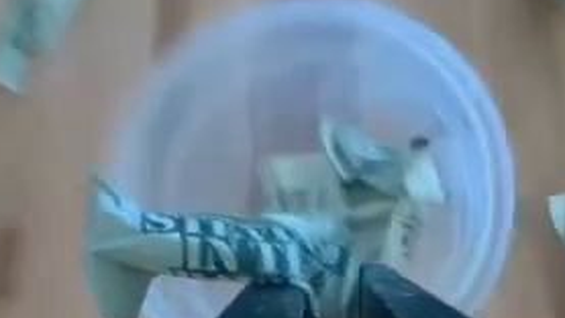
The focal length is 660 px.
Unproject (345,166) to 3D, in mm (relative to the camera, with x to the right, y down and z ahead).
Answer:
(22, 3, 236)

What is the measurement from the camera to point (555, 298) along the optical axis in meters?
0.229

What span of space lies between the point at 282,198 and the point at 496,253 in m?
0.093

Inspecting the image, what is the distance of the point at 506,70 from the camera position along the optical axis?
0.251 metres

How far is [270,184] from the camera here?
0.239m

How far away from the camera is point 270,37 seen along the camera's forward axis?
7.48 inches

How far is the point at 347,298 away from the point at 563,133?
167 millimetres

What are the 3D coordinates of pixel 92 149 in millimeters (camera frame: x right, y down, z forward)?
(-81, -4, 281)

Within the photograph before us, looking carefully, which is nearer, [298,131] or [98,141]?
[298,131]

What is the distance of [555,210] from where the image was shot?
9.05 inches

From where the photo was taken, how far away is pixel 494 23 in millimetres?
256

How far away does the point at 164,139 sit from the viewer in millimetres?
194

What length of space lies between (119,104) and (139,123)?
0.104 meters

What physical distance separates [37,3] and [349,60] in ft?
0.554

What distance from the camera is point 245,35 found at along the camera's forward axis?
186 millimetres

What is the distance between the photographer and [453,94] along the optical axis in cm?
16.9

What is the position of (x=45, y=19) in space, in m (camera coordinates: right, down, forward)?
(-0.106, -0.063, 0.296)

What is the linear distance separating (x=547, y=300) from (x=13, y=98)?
0.236 meters

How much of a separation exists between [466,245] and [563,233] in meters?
0.085
